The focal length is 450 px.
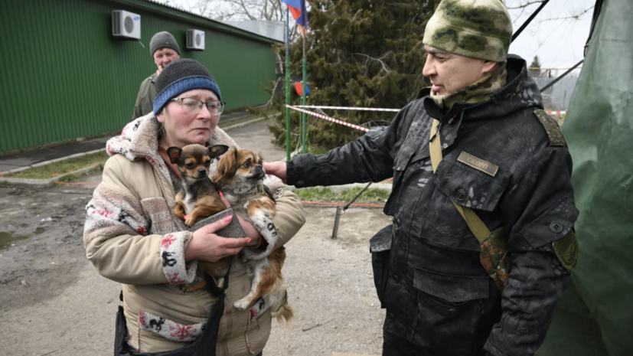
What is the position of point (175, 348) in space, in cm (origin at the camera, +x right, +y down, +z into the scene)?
(-64, 78, 203)

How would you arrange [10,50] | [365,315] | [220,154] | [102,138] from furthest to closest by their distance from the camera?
[102,138], [10,50], [365,315], [220,154]

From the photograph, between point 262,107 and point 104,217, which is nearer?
point 104,217

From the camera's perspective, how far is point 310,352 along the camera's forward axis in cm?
391

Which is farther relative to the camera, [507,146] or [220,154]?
[220,154]

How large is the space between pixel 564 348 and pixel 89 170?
9.52 m

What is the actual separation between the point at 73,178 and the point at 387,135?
8.49 metres

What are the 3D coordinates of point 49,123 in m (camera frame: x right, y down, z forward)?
(-7.06, -1.44, 11.80)

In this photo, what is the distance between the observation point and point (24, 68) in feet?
35.9

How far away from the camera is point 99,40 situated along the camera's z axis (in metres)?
13.2

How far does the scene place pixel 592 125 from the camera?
2.67 meters

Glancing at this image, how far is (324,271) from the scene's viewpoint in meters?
5.34

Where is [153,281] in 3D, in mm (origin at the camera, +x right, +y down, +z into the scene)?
(-686, 435, 1882)

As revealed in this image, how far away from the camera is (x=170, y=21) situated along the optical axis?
16.8 meters

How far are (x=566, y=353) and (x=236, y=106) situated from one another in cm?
2122

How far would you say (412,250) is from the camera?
2041 mm

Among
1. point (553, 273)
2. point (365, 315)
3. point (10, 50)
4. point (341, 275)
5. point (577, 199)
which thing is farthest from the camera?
point (10, 50)

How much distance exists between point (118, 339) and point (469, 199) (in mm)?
1716

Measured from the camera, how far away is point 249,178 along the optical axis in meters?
2.22

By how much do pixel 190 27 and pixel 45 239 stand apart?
1438cm

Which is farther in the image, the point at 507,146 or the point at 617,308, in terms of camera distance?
the point at 617,308

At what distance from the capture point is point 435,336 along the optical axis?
80.6 inches

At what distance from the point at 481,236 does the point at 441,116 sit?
57 cm
